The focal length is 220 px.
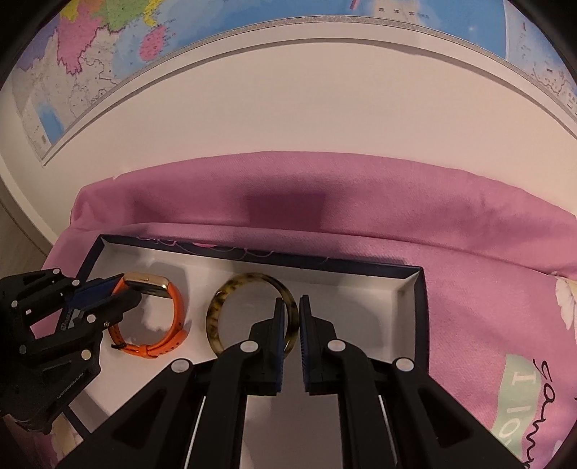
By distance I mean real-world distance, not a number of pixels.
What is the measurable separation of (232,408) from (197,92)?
21.1 cm

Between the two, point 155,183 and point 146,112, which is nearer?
point 146,112

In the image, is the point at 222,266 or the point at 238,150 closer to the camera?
the point at 222,266

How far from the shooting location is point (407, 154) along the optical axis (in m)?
0.15

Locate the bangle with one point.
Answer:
(230,288)

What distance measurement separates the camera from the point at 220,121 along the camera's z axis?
0.17 metres

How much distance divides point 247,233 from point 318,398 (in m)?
0.12

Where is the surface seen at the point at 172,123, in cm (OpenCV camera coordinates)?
(-11.5, -12.4, 17.0)

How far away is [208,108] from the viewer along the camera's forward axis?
155 mm

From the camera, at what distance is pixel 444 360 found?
4.03 inches

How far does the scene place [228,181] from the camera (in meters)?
0.19

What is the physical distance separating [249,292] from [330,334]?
76 millimetres

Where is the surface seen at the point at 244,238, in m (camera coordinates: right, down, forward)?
(-0.032, -0.008, 0.155)

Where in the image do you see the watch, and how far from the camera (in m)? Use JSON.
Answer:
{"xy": [158, 288], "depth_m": 0.138}

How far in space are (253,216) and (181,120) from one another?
0.399 feet

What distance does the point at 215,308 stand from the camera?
0.14 m

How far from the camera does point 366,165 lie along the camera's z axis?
158 millimetres

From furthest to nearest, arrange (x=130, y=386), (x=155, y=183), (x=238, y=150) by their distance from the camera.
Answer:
1. (x=155, y=183)
2. (x=238, y=150)
3. (x=130, y=386)

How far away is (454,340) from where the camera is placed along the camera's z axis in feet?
0.35
